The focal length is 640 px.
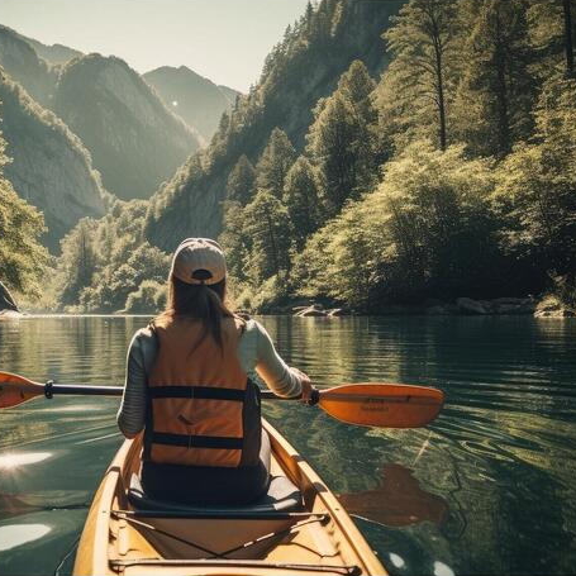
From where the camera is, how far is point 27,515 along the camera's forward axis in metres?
3.80

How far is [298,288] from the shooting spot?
47006 millimetres

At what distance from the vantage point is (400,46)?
143 feet

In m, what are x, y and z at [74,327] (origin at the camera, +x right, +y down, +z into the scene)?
(-9.36, 1.73, 27.01)

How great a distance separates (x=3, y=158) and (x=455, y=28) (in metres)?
29.0

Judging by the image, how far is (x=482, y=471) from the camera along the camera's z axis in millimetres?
4977

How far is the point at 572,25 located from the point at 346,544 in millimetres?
40128

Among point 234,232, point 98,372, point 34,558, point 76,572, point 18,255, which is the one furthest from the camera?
point 234,232

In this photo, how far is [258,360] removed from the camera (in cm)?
337

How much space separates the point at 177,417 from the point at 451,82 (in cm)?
4259

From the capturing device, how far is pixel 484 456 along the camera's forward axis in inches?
211

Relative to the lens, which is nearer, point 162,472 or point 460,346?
point 162,472

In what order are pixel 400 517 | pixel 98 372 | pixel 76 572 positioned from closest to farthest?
1. pixel 76 572
2. pixel 400 517
3. pixel 98 372

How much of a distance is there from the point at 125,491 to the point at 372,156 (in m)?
45.8

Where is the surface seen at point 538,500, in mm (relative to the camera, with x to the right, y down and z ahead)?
(1576, 1355, 4302)

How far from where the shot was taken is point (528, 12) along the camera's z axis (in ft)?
123

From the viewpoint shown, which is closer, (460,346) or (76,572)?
(76,572)

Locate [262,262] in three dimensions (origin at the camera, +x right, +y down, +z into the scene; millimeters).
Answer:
(-2075, -1996, 50590)

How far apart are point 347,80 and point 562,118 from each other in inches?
934

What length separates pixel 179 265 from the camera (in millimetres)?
3037

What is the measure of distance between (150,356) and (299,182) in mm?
48590

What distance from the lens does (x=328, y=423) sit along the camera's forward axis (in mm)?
7020
